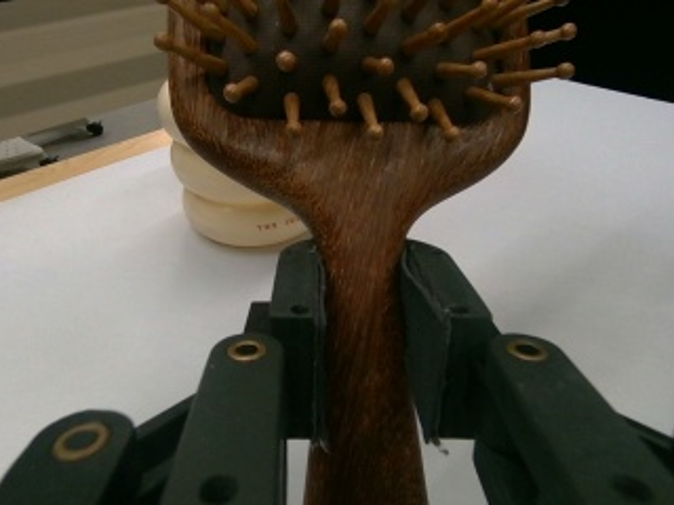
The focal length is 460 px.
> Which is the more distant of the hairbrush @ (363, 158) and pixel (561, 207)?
pixel (561, 207)
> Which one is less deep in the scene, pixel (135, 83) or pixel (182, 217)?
pixel (182, 217)
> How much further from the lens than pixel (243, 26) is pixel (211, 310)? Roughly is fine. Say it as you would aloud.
seventeen centimetres
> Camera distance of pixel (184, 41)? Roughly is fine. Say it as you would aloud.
eight centimetres
